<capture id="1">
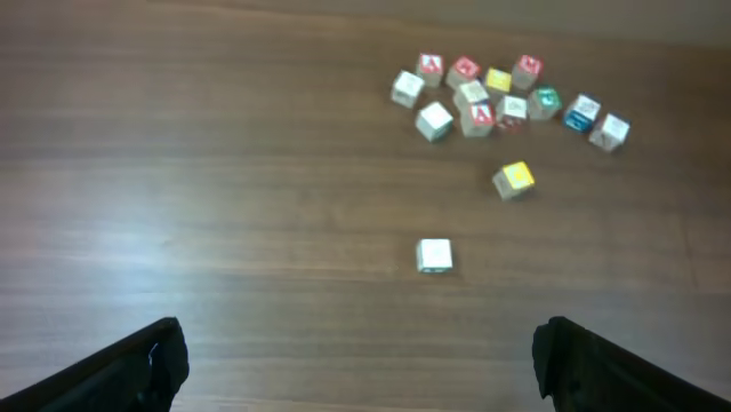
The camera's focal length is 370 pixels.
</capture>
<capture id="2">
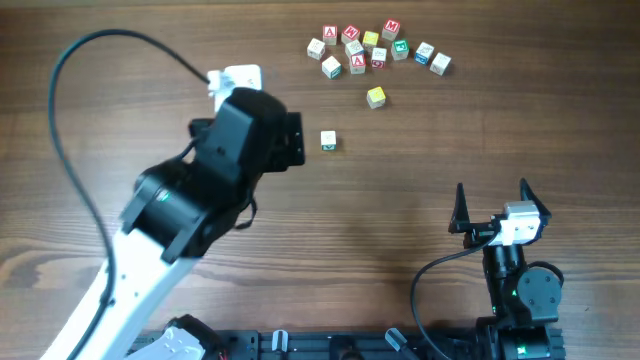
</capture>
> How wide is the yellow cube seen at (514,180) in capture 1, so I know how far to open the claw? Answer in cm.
4.2
